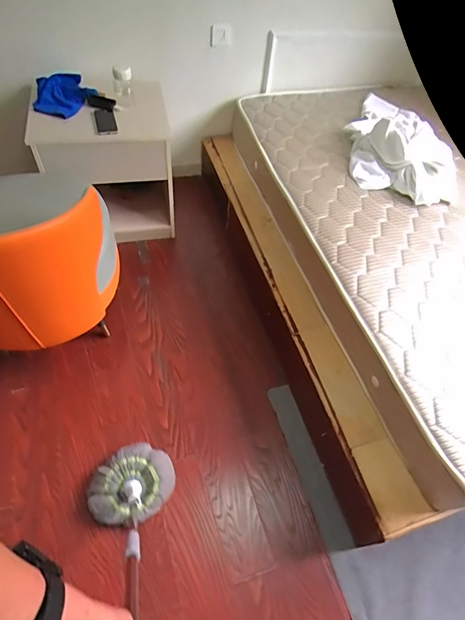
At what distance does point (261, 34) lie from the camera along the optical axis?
161.2 centimetres

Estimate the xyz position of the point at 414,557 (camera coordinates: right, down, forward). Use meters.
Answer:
(0.571, 0.778, 1.186)

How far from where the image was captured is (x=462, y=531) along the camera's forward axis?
122.7cm

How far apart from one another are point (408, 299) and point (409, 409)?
0.39 metres

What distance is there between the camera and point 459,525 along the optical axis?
123.8cm

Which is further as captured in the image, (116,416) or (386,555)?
(116,416)

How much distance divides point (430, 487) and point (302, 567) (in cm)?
47.0

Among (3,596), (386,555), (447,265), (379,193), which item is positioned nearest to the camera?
(3,596)

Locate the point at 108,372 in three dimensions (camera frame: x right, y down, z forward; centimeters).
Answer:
(-50.7, 25.7, 158.0)

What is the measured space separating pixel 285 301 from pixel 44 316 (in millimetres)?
848

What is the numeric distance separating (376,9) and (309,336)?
1437mm

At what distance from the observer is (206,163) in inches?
79.38

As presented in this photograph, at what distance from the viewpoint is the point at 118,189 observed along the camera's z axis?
173.3 cm

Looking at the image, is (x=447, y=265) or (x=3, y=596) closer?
(x=3, y=596)

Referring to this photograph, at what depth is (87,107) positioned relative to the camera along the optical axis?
155.5 centimetres

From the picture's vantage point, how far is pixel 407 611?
1.12 metres

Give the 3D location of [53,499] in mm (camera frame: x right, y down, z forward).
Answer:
(-581, 615, 1247)

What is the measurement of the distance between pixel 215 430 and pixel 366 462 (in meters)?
0.54

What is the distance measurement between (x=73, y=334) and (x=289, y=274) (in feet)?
2.81

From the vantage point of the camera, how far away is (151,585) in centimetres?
115.5

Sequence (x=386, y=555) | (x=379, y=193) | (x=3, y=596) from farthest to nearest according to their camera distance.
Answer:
(x=379, y=193) > (x=386, y=555) > (x=3, y=596)

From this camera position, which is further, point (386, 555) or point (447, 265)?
point (447, 265)

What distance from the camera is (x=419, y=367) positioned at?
1.11 m
